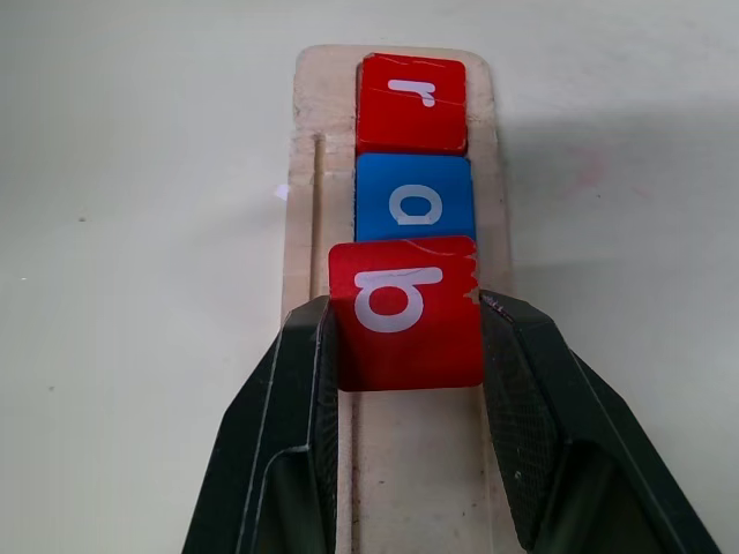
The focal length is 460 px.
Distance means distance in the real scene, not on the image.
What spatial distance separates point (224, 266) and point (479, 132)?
0.274 ft

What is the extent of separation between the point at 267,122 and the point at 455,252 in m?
0.08

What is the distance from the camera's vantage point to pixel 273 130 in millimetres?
138

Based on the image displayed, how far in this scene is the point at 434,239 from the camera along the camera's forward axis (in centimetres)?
10.0

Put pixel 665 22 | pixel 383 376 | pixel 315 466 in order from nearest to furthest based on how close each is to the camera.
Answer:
pixel 315 466 → pixel 383 376 → pixel 665 22

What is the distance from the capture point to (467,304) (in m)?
0.09

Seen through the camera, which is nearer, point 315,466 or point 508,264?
point 315,466

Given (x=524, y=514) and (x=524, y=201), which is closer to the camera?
(x=524, y=514)

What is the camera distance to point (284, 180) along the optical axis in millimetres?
133

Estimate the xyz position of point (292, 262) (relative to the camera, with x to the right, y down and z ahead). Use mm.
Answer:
(-19, -4, 124)

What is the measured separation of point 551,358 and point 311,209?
79 mm

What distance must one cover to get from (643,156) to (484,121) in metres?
0.05

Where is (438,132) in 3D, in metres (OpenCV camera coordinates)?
(0.021, -0.042, 0.132)

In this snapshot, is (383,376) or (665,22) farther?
(665,22)

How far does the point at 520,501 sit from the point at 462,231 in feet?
0.23

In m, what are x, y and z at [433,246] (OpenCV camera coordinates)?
(0.015, -0.006, 0.099)

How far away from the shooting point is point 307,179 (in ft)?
0.43

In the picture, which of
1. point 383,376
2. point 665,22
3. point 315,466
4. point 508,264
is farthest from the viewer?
point 665,22

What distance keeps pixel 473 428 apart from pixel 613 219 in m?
0.07

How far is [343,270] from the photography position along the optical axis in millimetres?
98

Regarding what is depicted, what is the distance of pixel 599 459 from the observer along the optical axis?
59 millimetres

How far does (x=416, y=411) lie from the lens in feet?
0.37

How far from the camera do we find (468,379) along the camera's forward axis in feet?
0.30
